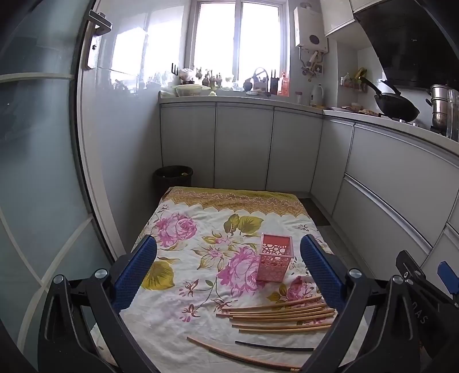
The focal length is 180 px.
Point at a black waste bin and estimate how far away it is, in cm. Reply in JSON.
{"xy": [184, 174], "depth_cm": 106.4}
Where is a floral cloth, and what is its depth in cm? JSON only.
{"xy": [203, 271], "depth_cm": 41.9}
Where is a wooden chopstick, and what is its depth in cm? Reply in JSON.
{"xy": [314, 298], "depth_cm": 32.8}
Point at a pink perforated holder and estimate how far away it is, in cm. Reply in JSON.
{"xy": [268, 268], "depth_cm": 37.5}
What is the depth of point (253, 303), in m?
0.34
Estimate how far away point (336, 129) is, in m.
0.99
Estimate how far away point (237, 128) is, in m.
1.18
